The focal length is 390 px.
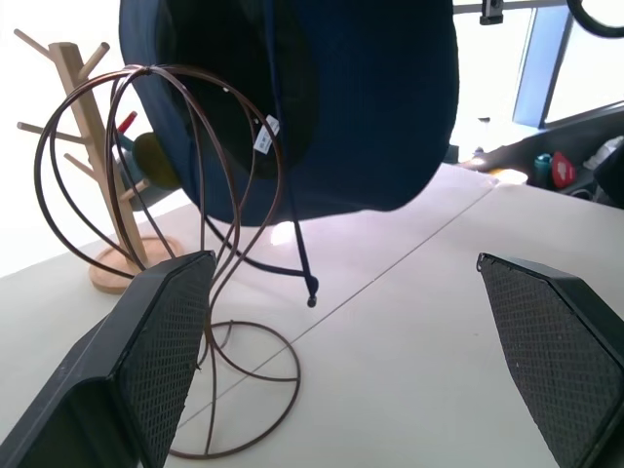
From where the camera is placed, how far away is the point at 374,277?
1.626 feet

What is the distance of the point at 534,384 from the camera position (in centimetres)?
8.2

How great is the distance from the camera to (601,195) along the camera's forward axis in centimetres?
70.2

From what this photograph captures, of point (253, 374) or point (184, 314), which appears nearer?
point (184, 314)

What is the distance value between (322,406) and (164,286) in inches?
12.10

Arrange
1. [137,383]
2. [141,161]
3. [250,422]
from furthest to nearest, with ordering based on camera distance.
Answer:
1. [141,161]
2. [250,422]
3. [137,383]

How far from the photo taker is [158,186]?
0.477 metres

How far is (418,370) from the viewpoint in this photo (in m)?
0.367

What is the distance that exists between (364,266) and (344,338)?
13.3cm

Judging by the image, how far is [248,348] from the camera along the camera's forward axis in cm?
40.5

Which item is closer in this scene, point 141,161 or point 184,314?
point 184,314

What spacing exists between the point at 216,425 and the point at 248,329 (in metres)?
0.115

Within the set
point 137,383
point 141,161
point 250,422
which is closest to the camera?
point 137,383

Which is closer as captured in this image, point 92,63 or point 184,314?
point 184,314

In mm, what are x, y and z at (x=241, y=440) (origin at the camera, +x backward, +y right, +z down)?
(-320, -59, 172)

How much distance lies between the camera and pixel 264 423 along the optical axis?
332mm

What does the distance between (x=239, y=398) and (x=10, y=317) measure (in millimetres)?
337

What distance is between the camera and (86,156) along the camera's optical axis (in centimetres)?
46.4

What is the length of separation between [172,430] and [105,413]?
0.020 metres

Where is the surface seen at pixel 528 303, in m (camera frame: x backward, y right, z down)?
(-0.081, 0.047, 0.014)

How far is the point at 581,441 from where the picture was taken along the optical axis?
66 millimetres

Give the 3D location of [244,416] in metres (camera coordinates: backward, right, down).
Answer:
(-0.338, -0.059, 0.160)

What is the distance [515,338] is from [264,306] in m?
0.388
